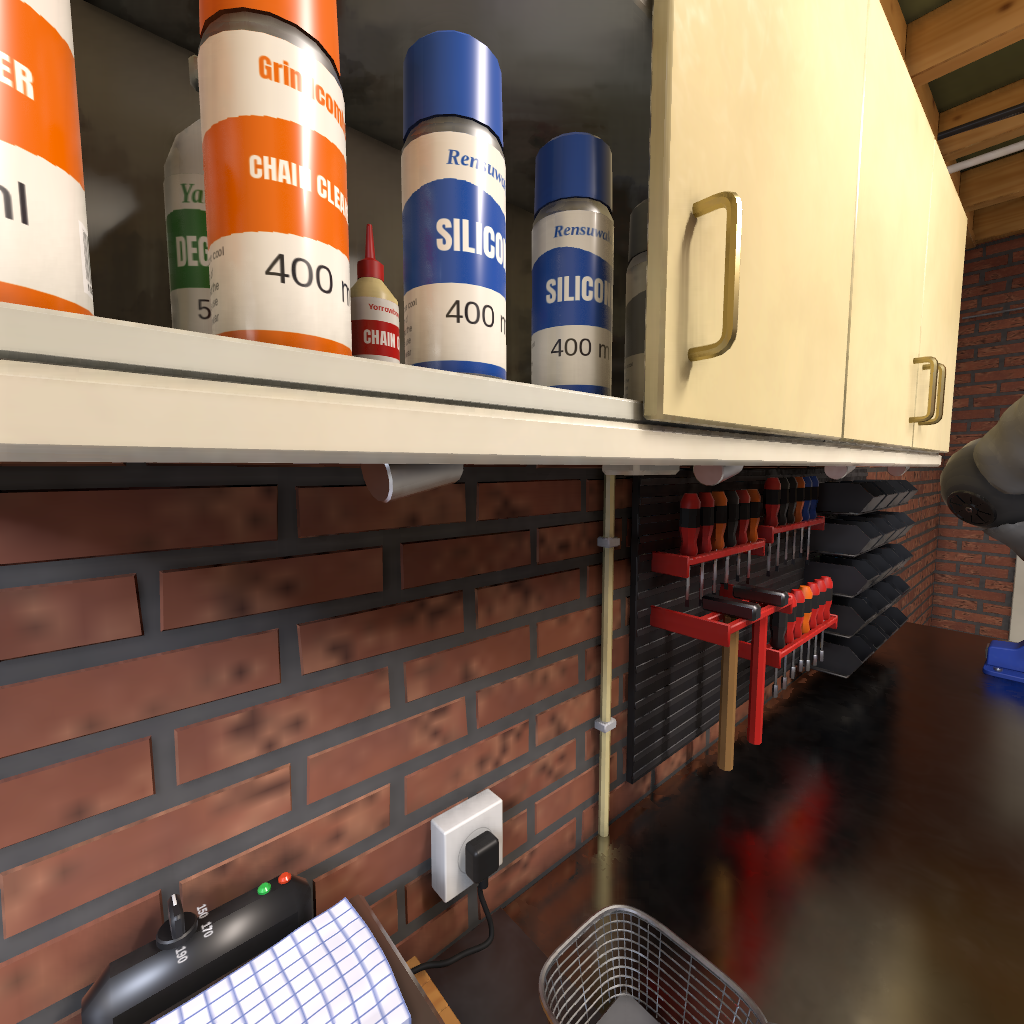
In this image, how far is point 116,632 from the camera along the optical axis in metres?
0.35

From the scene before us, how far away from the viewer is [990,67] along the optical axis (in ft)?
5.20

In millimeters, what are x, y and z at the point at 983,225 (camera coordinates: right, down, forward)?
(2374, -1443, 2433)

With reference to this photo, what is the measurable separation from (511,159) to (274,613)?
486 mm

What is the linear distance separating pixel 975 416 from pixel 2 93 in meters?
3.55

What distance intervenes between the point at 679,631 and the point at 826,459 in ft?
1.05

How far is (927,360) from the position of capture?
813 millimetres

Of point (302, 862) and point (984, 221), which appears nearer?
point (302, 862)

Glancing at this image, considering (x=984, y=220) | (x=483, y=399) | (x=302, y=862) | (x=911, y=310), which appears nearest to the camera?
(x=483, y=399)

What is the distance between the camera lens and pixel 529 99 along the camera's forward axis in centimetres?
39.8

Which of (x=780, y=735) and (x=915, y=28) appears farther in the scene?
(x=915, y=28)

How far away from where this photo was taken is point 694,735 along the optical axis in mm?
915

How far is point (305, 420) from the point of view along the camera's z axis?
0.623ft

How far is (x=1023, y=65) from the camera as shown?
1.58m

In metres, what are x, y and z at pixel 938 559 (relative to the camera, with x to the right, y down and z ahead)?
(2.373, 0.264, 2.689)

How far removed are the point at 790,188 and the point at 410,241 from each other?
0.39 m

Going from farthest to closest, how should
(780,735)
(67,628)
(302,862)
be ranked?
(780,735) → (302,862) → (67,628)

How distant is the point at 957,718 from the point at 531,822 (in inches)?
42.43

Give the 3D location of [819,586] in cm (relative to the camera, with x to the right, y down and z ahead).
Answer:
(67.9, 16.5, 106.8)

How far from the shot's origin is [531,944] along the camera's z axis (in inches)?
22.74

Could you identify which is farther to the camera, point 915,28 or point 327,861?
point 915,28

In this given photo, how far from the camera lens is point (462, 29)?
0.33 meters

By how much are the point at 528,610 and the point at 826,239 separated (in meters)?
0.54
